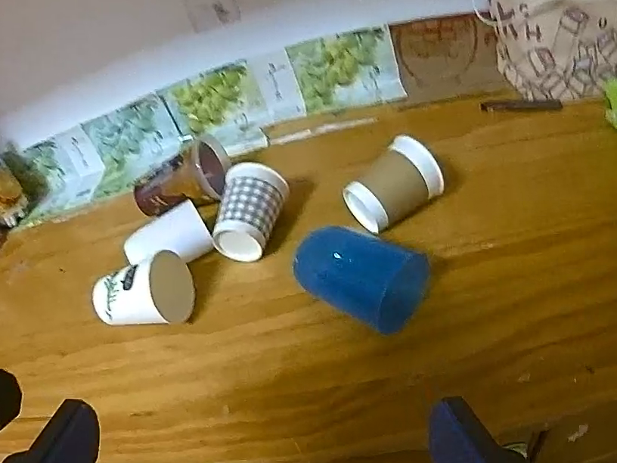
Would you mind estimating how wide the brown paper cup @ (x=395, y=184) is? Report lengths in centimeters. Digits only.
6
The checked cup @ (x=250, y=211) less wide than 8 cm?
yep
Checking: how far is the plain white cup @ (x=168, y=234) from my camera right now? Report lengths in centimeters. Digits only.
49
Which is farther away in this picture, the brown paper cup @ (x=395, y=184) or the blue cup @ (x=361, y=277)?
brown paper cup
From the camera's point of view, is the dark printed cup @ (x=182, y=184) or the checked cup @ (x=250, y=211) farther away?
dark printed cup
